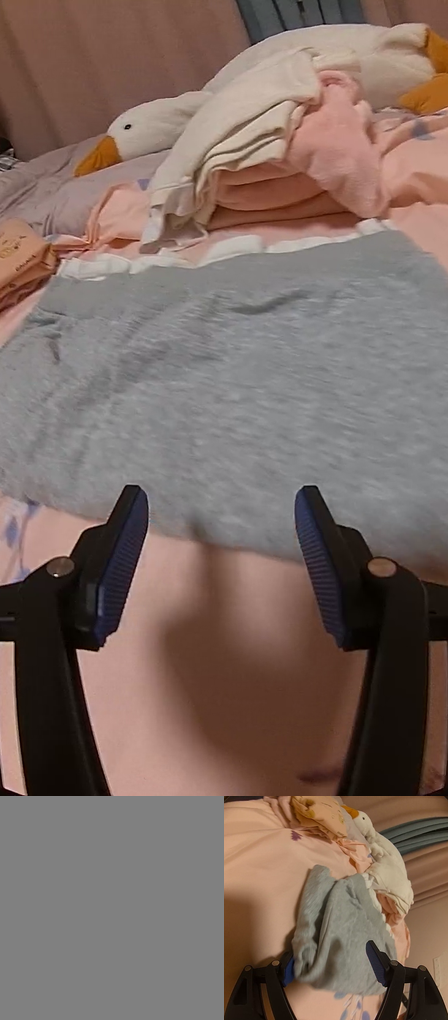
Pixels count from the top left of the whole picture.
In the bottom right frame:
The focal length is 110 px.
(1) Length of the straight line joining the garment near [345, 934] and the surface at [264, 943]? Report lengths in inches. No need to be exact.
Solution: 4 in
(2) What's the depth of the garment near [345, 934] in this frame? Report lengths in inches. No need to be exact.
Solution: 6 in
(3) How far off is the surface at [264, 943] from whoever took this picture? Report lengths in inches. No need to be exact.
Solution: 3 in
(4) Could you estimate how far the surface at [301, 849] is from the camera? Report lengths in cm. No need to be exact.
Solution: 15 cm
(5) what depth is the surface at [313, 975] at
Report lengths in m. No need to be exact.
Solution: 0.09 m
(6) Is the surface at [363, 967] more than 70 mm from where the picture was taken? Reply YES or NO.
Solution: YES
